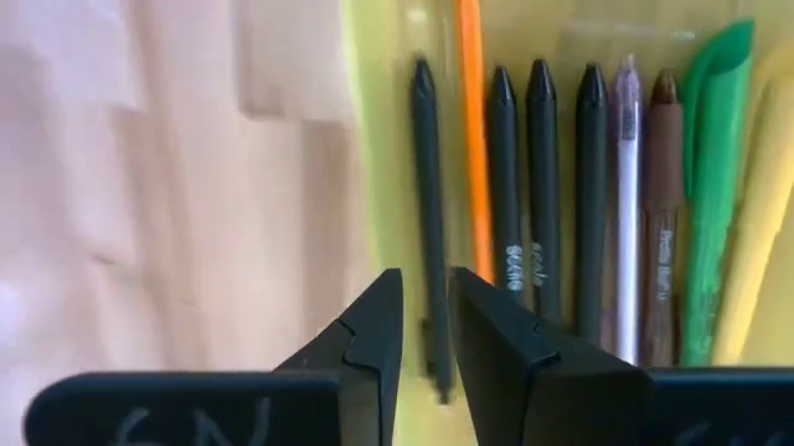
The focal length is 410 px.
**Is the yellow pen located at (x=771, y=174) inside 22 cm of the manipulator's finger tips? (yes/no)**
Yes

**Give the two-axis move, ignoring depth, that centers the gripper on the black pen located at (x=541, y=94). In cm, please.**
3.8 right, 4.8 up

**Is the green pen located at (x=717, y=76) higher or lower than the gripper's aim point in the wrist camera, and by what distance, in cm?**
5.4 up

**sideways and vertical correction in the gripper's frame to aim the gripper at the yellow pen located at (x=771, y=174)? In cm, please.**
11.1 right, 2.4 up

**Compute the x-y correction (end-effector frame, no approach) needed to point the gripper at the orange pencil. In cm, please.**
1.5 right, 6.6 up

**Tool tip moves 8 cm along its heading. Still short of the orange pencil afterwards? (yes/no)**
No

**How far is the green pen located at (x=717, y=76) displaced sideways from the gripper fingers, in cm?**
8.9 right

